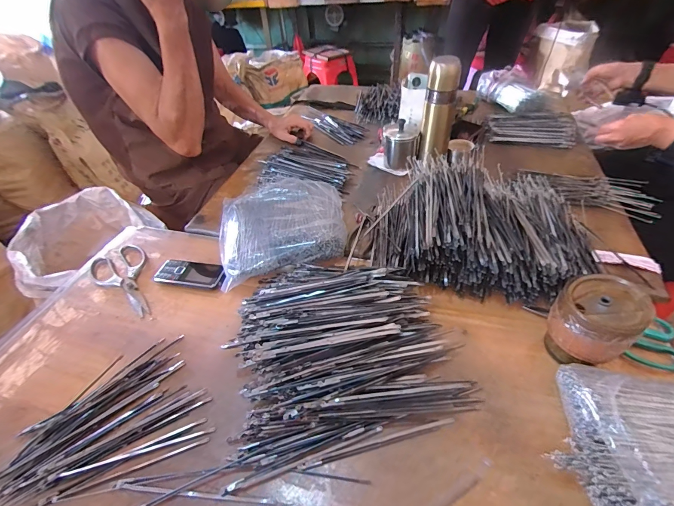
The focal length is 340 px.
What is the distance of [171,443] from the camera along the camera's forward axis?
415 mm

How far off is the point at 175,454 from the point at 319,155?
2.343 ft

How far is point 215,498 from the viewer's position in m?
0.368

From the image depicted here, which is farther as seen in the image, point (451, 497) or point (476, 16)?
point (476, 16)

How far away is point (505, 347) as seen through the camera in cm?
48.4

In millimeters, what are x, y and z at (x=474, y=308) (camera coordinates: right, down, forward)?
(217, 88, 530)

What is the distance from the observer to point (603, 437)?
32.9 cm

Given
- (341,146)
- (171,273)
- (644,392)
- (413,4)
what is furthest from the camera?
(413,4)

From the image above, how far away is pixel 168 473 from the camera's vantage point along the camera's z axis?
0.392 meters

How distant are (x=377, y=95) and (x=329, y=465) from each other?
40.72 inches

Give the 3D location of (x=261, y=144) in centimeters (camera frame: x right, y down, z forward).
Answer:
(-21.4, -31.0, 95.7)

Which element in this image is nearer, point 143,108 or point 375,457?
point 375,457

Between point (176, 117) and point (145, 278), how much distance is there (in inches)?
12.96

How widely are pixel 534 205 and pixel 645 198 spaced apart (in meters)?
0.280

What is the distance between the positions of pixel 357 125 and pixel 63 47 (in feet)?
2.262

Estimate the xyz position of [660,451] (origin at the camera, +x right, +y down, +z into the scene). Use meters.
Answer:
(0.306, 0.187, 0.317)

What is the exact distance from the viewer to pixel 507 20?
1512 mm

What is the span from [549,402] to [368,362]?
0.228 m

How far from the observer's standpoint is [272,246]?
58.2 centimetres

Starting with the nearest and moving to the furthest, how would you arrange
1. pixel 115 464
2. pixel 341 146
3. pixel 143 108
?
1. pixel 115 464
2. pixel 143 108
3. pixel 341 146

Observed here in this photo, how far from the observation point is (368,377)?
42.3cm

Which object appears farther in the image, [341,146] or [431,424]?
[341,146]

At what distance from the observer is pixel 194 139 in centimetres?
73.3
